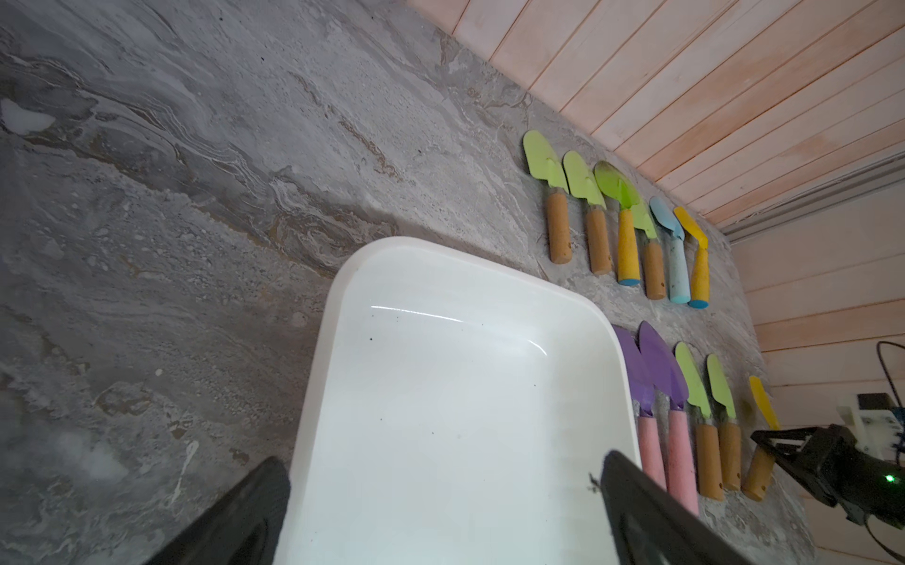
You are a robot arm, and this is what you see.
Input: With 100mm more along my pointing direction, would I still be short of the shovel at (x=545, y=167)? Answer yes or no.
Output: yes
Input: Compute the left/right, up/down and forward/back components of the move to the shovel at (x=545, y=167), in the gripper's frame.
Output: right: 122mm, up: 37mm, forward: 343mm
